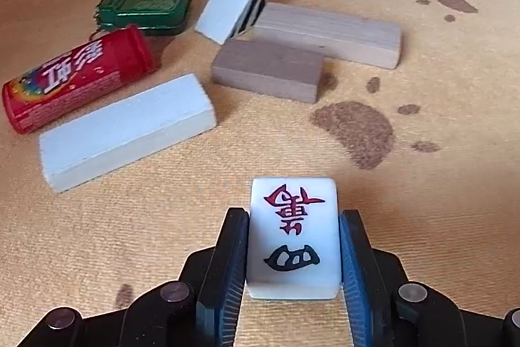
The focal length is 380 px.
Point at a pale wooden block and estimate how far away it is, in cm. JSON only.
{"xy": [339, 36], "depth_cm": 22.4}
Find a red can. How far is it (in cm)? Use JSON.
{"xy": [112, 61], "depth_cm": 19.0}
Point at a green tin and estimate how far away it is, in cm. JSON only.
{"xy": [157, 8], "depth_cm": 23.2}
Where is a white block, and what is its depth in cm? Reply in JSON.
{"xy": [153, 120], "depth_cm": 17.3}
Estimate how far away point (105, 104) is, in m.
0.20
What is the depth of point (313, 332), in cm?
12.6
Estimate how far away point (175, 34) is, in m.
0.24
